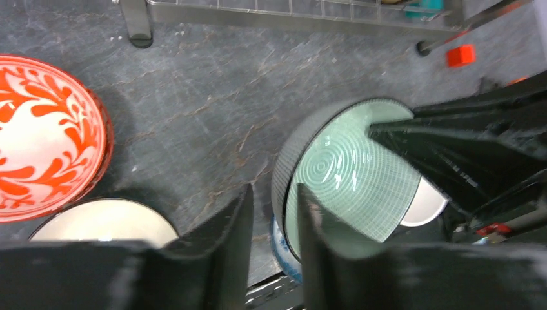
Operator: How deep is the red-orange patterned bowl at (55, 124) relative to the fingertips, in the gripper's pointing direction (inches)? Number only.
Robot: 3.5
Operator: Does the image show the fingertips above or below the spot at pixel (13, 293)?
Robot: above
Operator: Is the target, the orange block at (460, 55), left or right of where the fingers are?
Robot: right
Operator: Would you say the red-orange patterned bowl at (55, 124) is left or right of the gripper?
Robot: left
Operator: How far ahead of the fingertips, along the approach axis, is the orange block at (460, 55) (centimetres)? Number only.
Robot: 29.4
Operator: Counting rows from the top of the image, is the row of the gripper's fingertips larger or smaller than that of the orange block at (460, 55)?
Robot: larger
